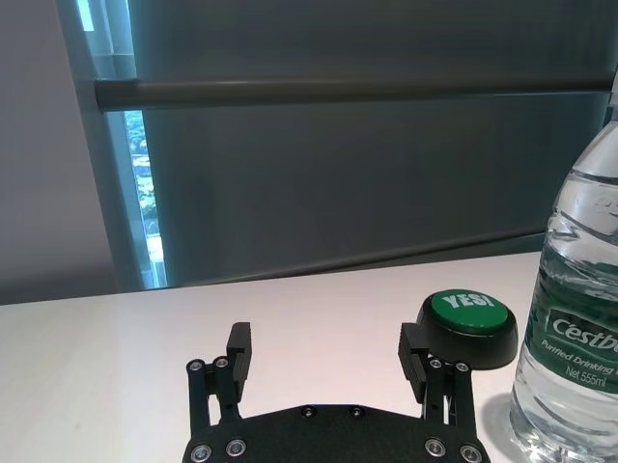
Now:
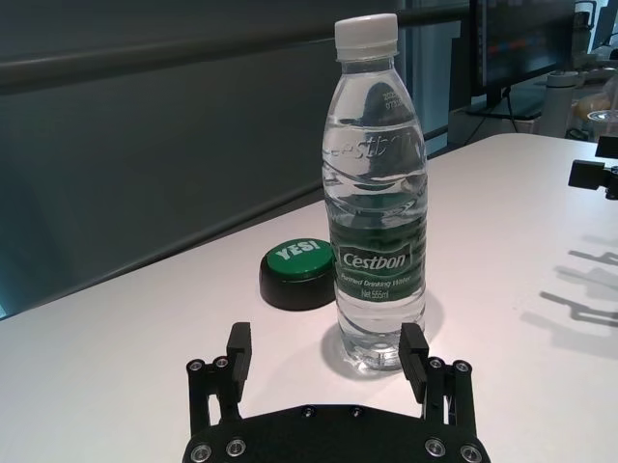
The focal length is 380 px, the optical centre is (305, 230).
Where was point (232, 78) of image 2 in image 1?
[408, 120]
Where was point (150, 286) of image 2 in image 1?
[304, 295]
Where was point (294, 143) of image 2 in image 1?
[453, 193]
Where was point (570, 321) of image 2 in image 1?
out of view
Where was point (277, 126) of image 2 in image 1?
[440, 174]
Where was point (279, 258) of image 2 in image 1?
[446, 304]
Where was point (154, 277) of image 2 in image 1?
[308, 287]
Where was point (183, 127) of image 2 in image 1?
[351, 158]
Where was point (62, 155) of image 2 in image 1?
[245, 162]
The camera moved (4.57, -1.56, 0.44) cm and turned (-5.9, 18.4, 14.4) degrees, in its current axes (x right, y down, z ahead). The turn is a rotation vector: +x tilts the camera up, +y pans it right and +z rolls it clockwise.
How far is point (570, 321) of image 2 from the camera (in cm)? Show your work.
Match in image 1: out of view, so can't triangulate
Estimated depth ≈ 29.1 cm
